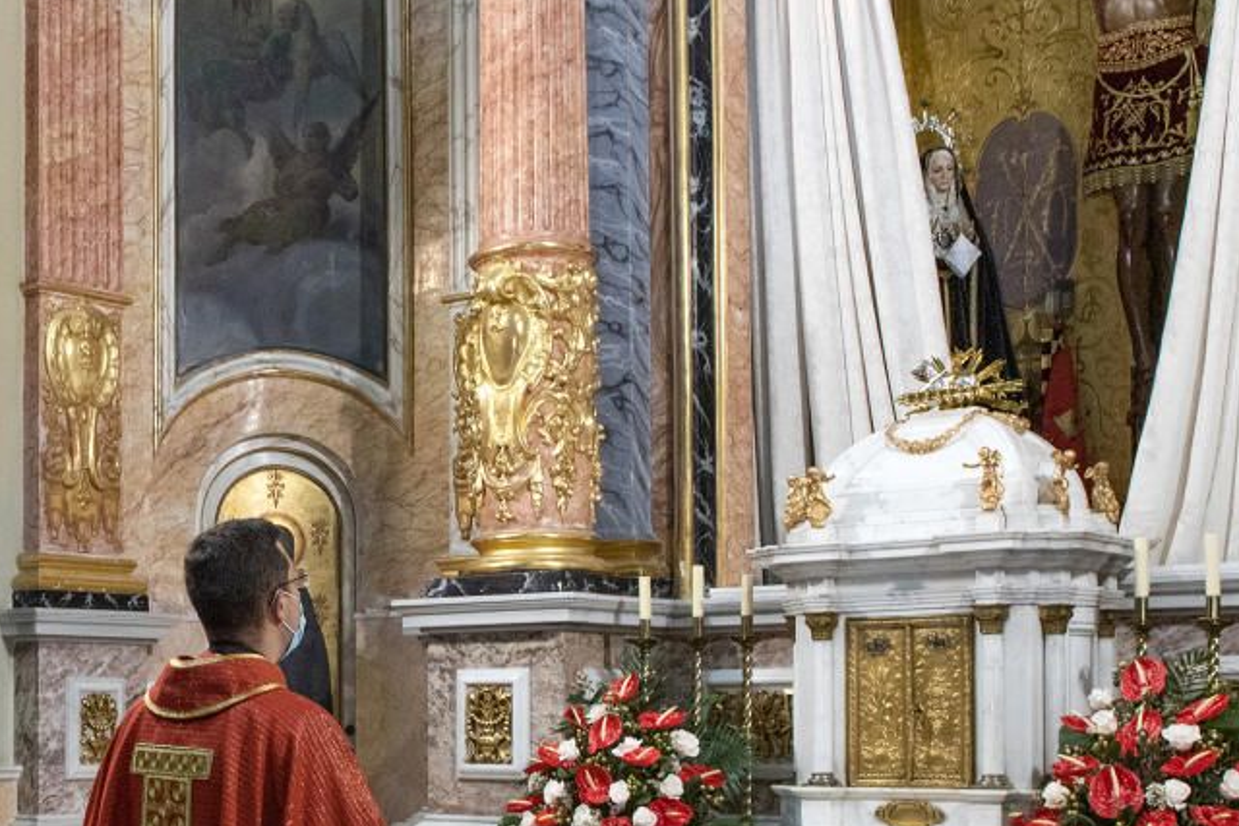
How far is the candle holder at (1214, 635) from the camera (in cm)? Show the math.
Endpoints: (1212, 593), (1217, 687)
True span ~ 31.4 cm
Span in the image = sqrt((1217 - 1212)**2 + (687 - 593)**2) = 94 px
Focal length ~ 2310 px
Depth = focal length * true span / span in the image = 2310 * 31.4 / 94 = 771.6 cm
